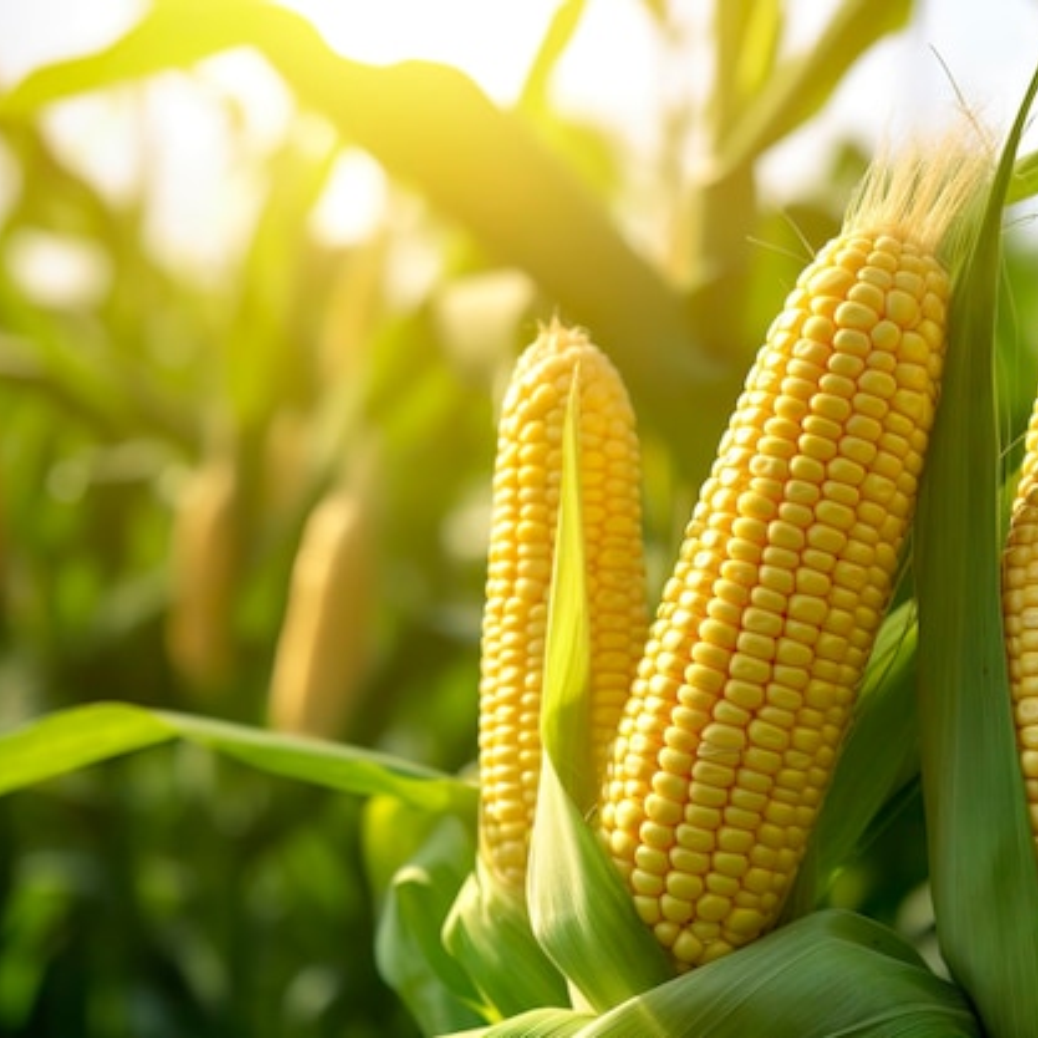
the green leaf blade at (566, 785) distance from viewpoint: 612 mm
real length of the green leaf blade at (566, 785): 140 mm
